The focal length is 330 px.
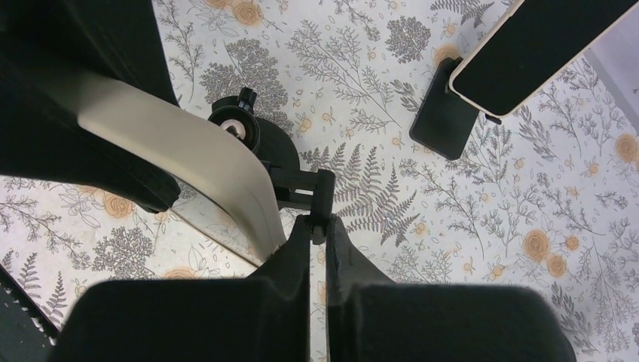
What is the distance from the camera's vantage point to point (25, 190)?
317mm

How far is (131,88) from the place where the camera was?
63 millimetres

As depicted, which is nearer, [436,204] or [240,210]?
[240,210]

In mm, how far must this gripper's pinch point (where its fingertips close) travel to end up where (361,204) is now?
234

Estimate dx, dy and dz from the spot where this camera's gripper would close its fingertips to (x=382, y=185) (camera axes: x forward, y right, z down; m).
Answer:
(0.235, 0.071, -0.017)

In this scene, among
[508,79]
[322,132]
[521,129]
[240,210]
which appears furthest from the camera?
[521,129]

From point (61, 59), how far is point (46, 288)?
35.8cm

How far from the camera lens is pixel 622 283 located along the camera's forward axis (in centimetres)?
43.9

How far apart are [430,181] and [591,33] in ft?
0.654

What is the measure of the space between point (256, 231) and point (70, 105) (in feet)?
0.140

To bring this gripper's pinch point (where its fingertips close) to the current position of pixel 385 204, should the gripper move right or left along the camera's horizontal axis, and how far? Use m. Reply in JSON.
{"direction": "right", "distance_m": 0.075}

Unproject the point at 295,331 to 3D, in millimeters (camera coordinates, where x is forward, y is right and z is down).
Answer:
(52, -4, 24)

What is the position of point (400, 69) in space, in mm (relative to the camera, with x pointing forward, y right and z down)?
(398, 95, -141)

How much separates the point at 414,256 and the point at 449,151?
0.133m

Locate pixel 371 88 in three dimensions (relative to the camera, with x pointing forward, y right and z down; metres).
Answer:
(0.389, 0.059, -0.115)

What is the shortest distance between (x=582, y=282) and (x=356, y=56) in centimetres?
41.7

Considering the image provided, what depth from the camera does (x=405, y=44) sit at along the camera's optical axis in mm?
401

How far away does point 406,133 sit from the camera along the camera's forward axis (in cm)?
39.4

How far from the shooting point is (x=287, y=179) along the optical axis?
0.148 m

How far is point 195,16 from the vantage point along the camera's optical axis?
357 millimetres

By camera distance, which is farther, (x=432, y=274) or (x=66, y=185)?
(x=432, y=274)

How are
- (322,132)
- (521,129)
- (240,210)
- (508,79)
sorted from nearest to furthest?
(240,210)
(508,79)
(322,132)
(521,129)

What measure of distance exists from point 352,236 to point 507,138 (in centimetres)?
24.2

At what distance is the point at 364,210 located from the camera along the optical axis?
0.379m

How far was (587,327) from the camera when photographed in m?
0.425

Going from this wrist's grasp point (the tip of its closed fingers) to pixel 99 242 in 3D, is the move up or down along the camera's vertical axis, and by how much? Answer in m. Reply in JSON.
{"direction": "down", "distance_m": 0.040}

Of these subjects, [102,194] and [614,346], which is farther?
[614,346]
